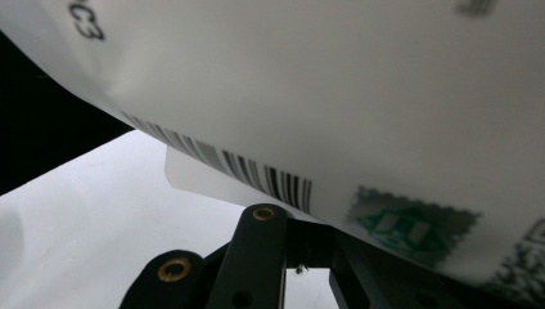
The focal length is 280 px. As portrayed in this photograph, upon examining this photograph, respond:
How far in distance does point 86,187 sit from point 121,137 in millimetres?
85

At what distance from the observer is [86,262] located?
0.20 meters

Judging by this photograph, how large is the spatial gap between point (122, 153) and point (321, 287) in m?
0.26

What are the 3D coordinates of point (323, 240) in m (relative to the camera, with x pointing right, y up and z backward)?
(0.015, -0.025, -0.083)

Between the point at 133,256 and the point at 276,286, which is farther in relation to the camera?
the point at 133,256

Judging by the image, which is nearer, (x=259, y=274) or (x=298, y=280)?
(x=259, y=274)

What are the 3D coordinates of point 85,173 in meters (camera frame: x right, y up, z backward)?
(-0.197, -0.020, -0.293)

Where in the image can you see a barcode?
(257, 169)

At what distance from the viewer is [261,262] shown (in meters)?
0.06

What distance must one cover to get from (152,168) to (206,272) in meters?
0.24

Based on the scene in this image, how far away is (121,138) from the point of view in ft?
1.10

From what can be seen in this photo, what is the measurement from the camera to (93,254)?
208 mm

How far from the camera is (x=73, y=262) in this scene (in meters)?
0.21

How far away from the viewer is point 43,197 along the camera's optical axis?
274 millimetres

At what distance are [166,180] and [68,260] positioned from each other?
9.3cm

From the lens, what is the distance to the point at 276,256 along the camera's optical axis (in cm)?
6.2

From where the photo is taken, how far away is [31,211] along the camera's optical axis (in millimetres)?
260

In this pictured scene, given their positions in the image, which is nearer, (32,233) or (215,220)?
(215,220)
